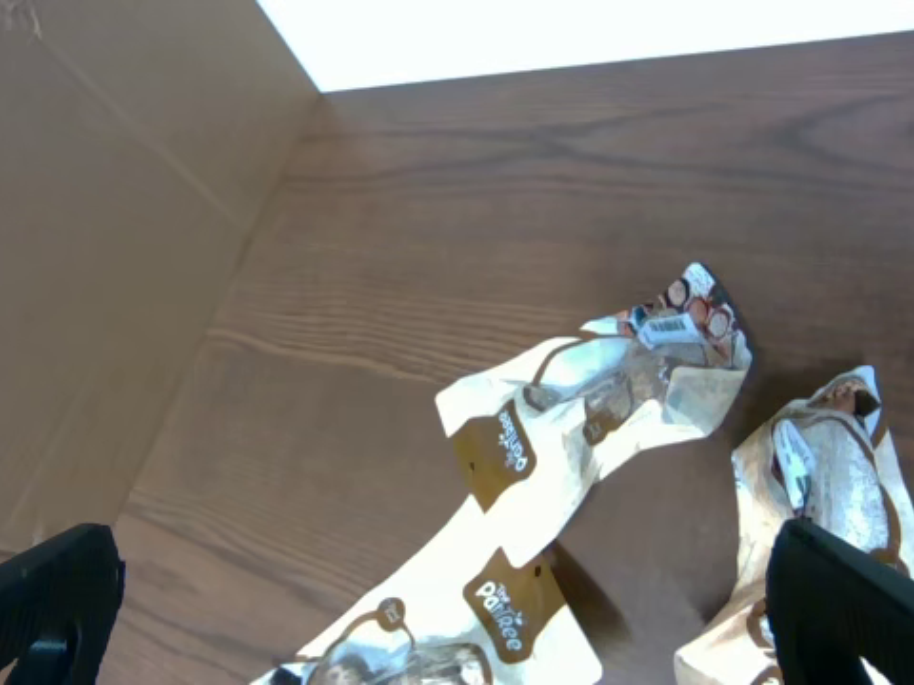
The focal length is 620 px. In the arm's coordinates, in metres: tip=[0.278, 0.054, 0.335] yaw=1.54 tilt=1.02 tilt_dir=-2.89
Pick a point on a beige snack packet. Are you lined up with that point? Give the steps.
Beige snack packet: pixel (617, 391)
Where the gripper would land if lowered straight down: (641, 655)
Offset right in the picture ≈ 0.013 m (measured parallel to the ground, though from here the point appears left of the landing spot)
Offset up in the picture ≈ 0.158 m
Picture right, in the arm's axes = (cos(yaw), sin(yaw)) = (cos(1.54), sin(1.54)) = (0.031, 1.000)
Picture up, in the arm's axes = (-sin(yaw), cos(yaw)) = (-1.000, 0.031)
Move = offset right × picture right + offset up × picture up = 0.013 × (0.031, 1.000) + 0.158 × (-1.000, 0.031) = (-0.158, 0.018) m
Target = tip + move = (0.278, 0.054) + (-0.158, 0.018) = (0.120, 0.072) m
Length of the move = √((-0.158)² + 0.018²) = 0.159 m
Lined up (within 0.02 m)? 0.159 ≥ 0.02, so no
